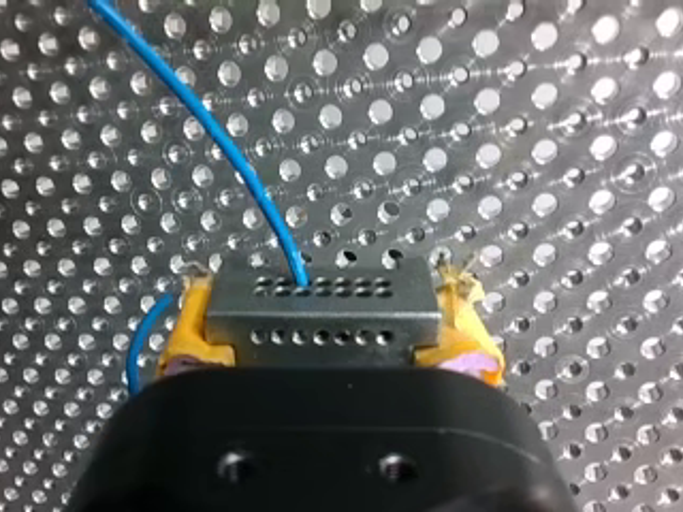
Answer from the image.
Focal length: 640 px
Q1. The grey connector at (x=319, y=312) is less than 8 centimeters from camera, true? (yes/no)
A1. No

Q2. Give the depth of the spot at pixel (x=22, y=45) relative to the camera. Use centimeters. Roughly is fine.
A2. Approximately 27 centimeters.

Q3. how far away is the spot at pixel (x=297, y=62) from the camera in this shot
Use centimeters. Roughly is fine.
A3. It's about 25 centimeters away.

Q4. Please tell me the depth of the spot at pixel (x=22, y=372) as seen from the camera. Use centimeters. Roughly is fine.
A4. About 34 centimeters from the camera.

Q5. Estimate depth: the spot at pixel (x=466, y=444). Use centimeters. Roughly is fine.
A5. Around 8 centimeters.

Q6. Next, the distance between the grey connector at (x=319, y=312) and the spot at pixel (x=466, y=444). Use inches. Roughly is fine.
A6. That's roughly 2 inches.

